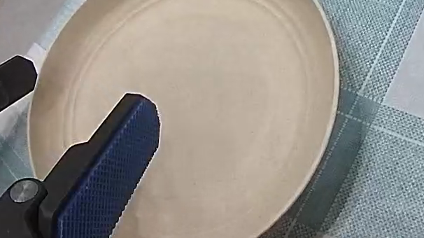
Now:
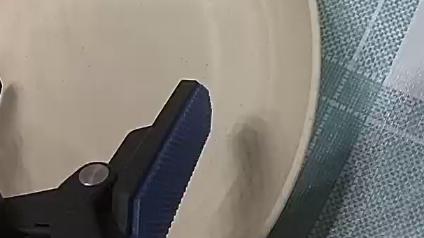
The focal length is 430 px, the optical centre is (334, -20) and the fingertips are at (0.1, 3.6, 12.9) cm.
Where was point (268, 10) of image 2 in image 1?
[305, 59]
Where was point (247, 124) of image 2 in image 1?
[290, 129]
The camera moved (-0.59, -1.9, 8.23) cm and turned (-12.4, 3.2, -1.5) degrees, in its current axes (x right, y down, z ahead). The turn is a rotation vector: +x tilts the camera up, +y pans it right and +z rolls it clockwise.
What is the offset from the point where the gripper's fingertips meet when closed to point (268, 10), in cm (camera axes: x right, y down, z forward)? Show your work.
In image 1: (305, 59)
Lens distortion: small
Corrected for the turn = (305, 59) rotated by (12.4, -3.2, 1.5) degrees = (280, -36)
Shift in y = -36 - 10 = -46 px
Pixels from centre = -36 - (-20) = -16 px
Depth = (focal length * move down - pixels from centre * move ahead) / shift = (430 * (-1.9) - (-16) * 8.23) / (-46) = (-817 - (-131.68)) / (-46) = -685.32 / (-46) = 14.9 cm
Right of the camera = (x - centre x) * depth / focal length = (268 - 334) * 14.9 / 430 = -2.3 cm
Down from the camera = (y - centre y) * depth / focal length = (10 - (-20)) * 14.9 / 430 = 1.0 cm
From the fingertips = (right, down, depth) - fingertips = (-2.3, 1.0, 14.9) - (0.1, 3.6, 12.9) = (-2.4, -2.6, 2.0) cm
If I closed now, would that point be between the fingertips? no
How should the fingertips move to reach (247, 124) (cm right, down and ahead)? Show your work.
In image 1: (290, 129)
Lens distortion: significant, but it mostly cancels in the depth
Corrected for the turn = (290, 129) rotated by (12.4, -3.2, 1.5) degrees = (266, 30)
Shift in y = 30 - 124 = -94 px
Pixels from centre = 30 - (-20) = 50 px
Depth = (focal length * move down - pixels from centre * move ahead) / shift = (430 * (-1.9) - 50 * 8.23) / (-94) = (-817 - 411.5) / (-94) = -1228.5 / (-94) = 13.1 cm
Right of the camera ~ -2.8 cm
Down from the camera ~ 4.6 cm
From the fingertips = (right, down, depth) - fingertips = (-2.8, 4.6, 13.1) - (0.1, 3.6, 12.9) = (-2.9, 1.0, 0.2) cm
If I closed now, would that point be between the fingertips? maybe
